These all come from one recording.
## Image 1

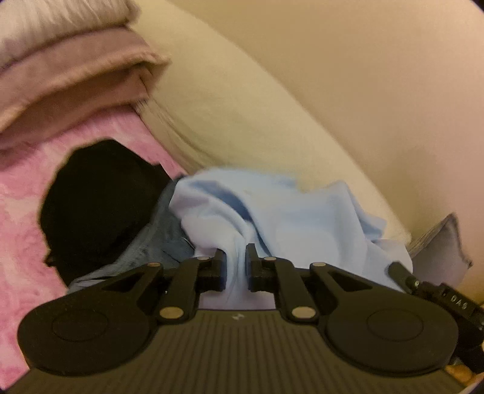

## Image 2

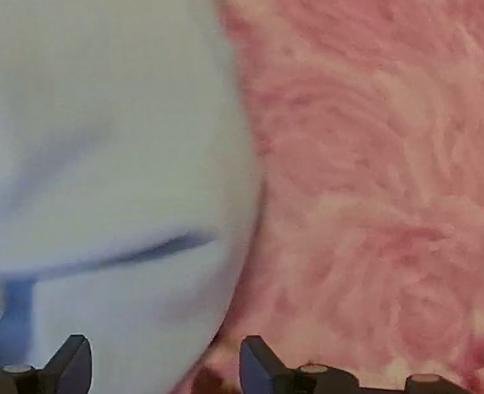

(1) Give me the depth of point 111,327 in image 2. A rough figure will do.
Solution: 0.23 m
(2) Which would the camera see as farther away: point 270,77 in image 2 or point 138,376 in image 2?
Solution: Point 270,77 in image 2
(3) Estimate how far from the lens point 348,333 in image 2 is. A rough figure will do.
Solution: 0.27 m
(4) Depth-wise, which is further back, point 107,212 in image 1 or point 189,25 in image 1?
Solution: Point 189,25 in image 1
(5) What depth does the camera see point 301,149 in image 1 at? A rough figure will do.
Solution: 0.48 m
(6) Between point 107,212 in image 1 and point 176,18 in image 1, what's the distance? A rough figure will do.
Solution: 0.59 m
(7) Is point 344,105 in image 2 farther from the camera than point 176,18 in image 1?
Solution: No
